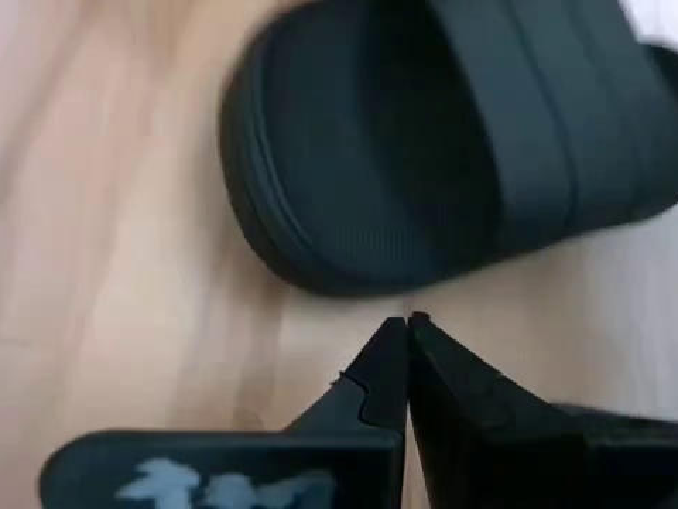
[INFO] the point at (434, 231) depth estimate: 13.2 centimeters.
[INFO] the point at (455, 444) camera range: 6.6 centimeters.
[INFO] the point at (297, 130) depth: 12.4 centimeters.
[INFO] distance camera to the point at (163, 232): 12.5 centimeters.
